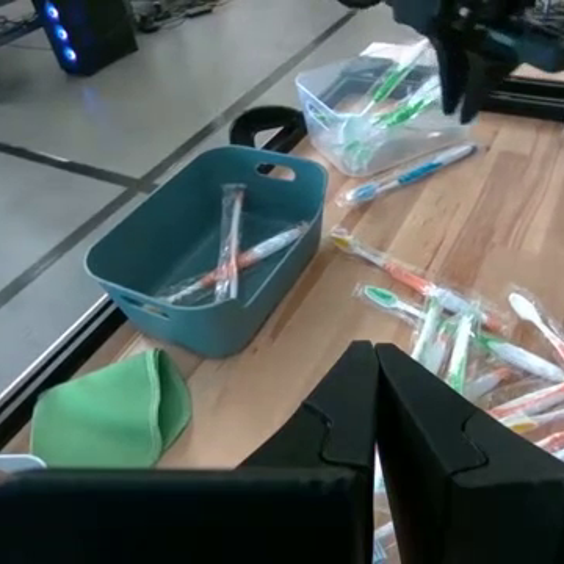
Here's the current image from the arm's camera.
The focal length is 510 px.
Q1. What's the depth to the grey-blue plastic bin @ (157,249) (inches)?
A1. 18.6in or so.

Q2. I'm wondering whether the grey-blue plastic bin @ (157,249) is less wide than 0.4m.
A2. Yes.

